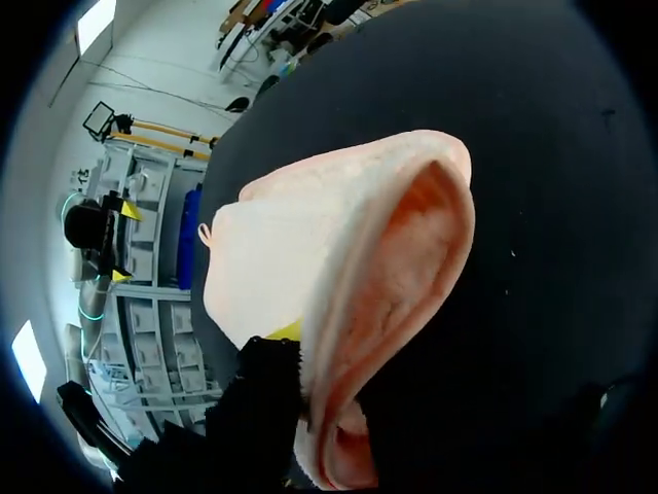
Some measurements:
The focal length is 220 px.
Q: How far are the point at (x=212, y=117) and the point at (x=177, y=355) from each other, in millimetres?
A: Estimated: 2472 millimeters.
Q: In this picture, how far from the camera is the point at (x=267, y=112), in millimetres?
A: 320 millimeters or so.
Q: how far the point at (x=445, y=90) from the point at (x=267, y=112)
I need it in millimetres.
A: I'd say 315 millimeters.
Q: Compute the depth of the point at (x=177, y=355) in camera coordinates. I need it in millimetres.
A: Somewhere near 1520 millimeters.
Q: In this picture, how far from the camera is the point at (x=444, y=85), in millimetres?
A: Somewhere near 109 millimeters.
